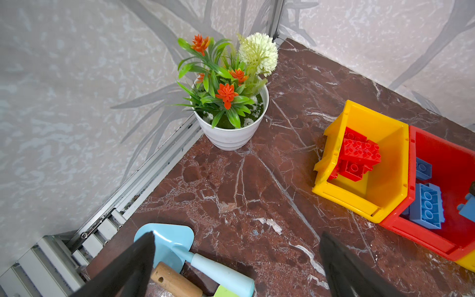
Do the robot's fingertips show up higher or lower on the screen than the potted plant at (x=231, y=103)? Lower.
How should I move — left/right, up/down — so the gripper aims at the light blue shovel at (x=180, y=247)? Left by 4 inches, down by 7 inches.
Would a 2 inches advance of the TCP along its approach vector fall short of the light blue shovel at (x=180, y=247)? Yes.
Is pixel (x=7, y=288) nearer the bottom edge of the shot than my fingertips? Yes.
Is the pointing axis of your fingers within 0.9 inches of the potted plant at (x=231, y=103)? No.
